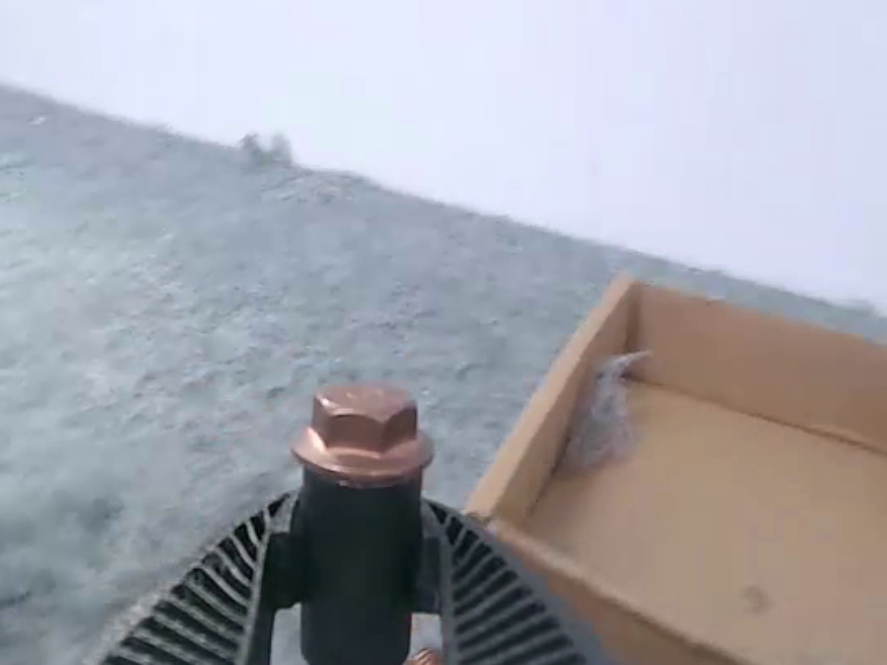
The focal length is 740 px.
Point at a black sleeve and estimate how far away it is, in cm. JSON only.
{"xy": [355, 579], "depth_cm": 11.6}
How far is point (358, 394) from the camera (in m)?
0.115
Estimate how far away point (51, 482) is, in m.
0.271
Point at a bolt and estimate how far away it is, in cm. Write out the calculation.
Position in the image: (365, 428)
Opposite edges: (313, 419), (430, 448)
Size in pixels = √((430 - 313)² + (448 - 419)²) = 121 px
Real size ≈ 1.9 cm
Distance = focal length × real size / size in pixels = 740 × 1.9 / 121 = 11.6 cm
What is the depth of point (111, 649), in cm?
8.6
